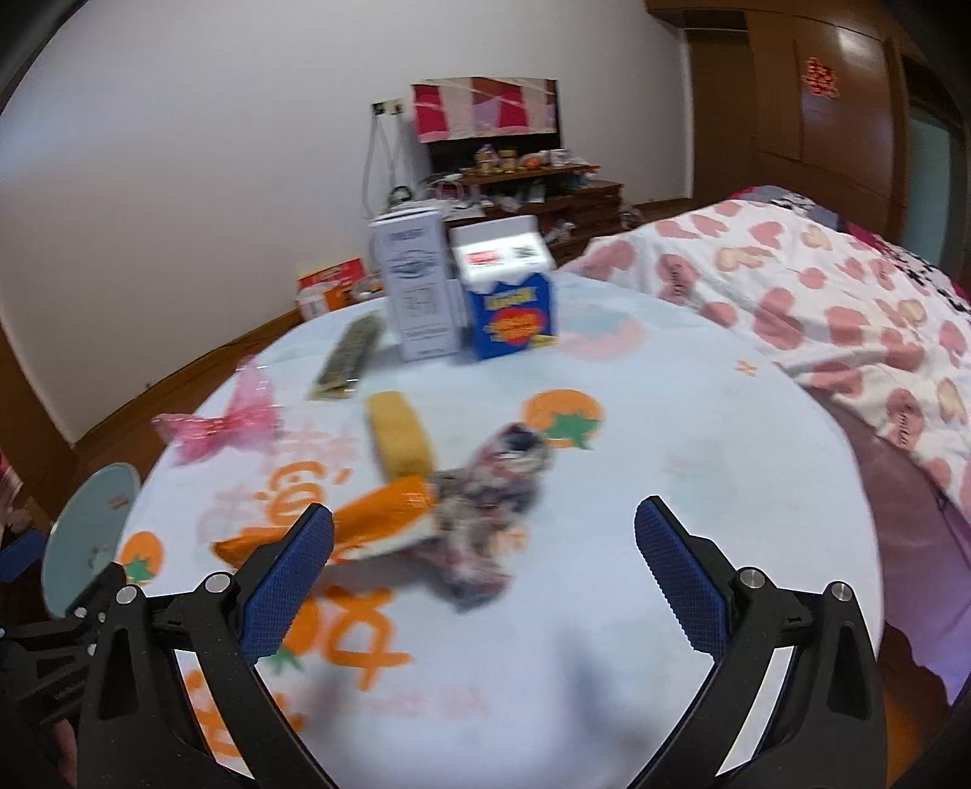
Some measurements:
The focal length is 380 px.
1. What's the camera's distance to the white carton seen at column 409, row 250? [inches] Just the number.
10.9
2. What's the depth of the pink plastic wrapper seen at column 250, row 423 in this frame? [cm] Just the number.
26.7
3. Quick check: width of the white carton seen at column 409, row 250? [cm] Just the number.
5.3
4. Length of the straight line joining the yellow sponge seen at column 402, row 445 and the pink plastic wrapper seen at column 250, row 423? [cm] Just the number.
14.8
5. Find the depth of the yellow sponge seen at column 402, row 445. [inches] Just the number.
8.8
